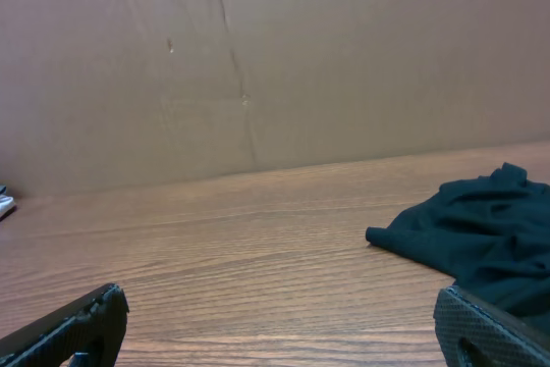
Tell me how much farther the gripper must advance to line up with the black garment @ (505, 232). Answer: Around 8.6 in to go.
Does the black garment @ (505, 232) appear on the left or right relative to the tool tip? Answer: Right!
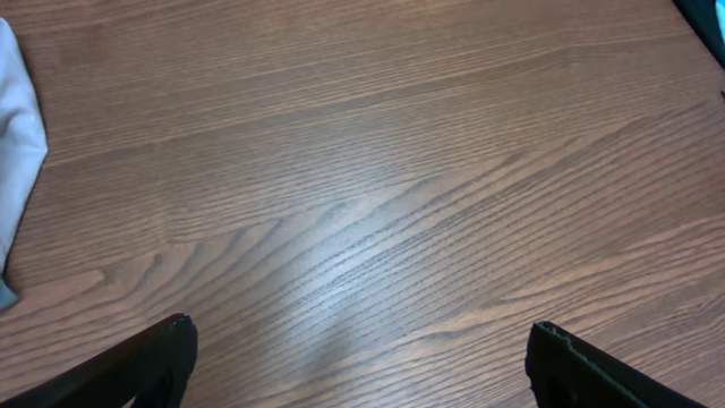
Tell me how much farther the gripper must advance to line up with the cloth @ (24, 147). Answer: Around 7.4 in to go.
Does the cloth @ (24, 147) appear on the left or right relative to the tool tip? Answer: Left!
